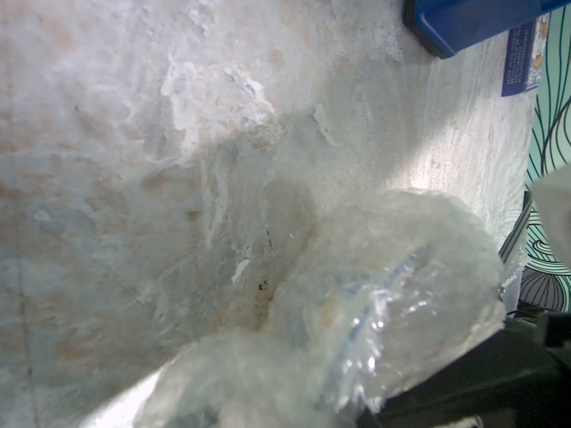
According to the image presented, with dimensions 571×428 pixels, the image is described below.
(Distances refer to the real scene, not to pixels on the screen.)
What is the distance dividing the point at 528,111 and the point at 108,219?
21.90 inches

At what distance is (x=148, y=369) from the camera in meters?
0.090

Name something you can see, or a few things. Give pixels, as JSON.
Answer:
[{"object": "wrapped bowl", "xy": [392, 297]}]

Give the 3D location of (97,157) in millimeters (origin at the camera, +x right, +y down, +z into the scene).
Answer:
(-59, -16, 71)

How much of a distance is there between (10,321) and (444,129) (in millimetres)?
289

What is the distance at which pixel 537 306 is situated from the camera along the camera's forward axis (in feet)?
1.990

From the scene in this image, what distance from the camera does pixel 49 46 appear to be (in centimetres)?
6.0

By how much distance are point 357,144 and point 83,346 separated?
0.156 meters

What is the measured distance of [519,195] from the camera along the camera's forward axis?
469 millimetres

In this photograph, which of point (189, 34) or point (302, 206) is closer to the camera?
point (189, 34)

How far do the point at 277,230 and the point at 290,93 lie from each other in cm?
6.1

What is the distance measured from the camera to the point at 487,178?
32.6 centimetres

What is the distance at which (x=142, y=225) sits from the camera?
8.1 centimetres

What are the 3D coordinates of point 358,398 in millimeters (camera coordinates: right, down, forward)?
(21, 49, 70)

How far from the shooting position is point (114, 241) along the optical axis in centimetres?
7.7

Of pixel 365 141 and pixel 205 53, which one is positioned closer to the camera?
pixel 205 53

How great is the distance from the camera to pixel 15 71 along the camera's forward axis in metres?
0.057
